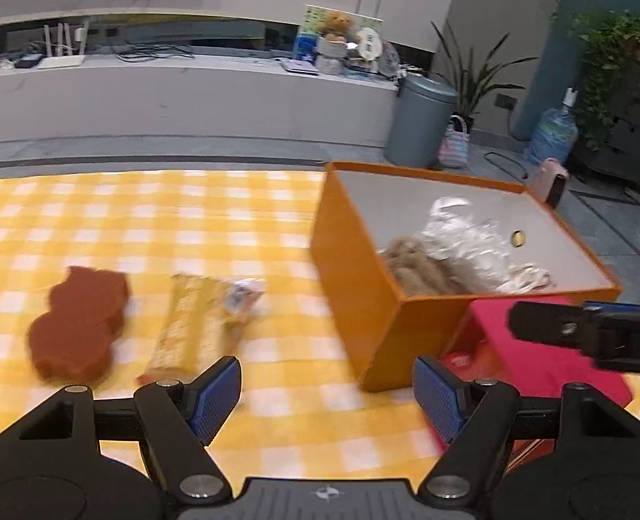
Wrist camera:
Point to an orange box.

358,281

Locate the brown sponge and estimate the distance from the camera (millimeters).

77,327, 297 millimeters

